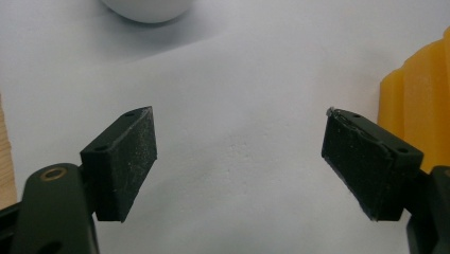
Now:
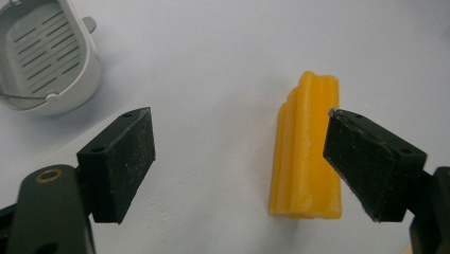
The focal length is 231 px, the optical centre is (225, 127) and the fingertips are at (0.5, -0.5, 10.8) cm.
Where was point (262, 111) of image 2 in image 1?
[362, 78]
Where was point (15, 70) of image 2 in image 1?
out of view
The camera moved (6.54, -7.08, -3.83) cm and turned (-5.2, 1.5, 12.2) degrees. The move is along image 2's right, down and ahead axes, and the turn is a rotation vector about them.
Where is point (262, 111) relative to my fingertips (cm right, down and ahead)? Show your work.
Same point in image 1: (362, 78)
Lens distortion: small
Without the rotation = (362, 78) rotated by (5.2, -1.5, -12.2) degrees = (342, 29)
Parallax in y = 29 - 111 = -82 px
Pixels from centre = 29 - 127 = -98 px
Depth = (focal length * move down - pixels from centre * move ahead) / parallax = (231 * (-7.08) - (-98) * (-3.83)) / (-82) = (-1635.48 - 375.34) / (-82) = -2010.82 / (-82) = 24.5 cm
Right of the camera = (x - centre x) * depth / focal length = (262 - 225) * 24.5 / 231 = 3.9 cm
Down from the camera = (y - centre y) * depth / focal length = (111 - 127) * 24.5 / 231 = -1.7 cm
Offset = (right, down, depth) - fingertips = (3.9, -1.7, 24.5) - (0.5, -0.5, 10.8) = (3.4, -1.2, 13.7) cm
If I closed now, would that point be between the fingertips? no
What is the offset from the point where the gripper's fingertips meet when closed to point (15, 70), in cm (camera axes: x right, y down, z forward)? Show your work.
Same point in image 1: out of view, so can't triangulate
Estimated depth ≈ 21.2 cm
Right of the camera = (x - centre x) * depth / focal length = (15 - 225) * 21.2 / 231 = -19.3 cm
Down from the camera = (y - centre y) * depth / focal length = (70 - 127) * 21.2 / 231 = -5.2 cm
Offset = (right, down, depth) - fingertips = (-19.3, -5.2, 21.2) - (0.5, -0.5, 10.8) = (-19.8, -4.7, 10.4) cm
If I closed now, would that point be between the fingertips? no
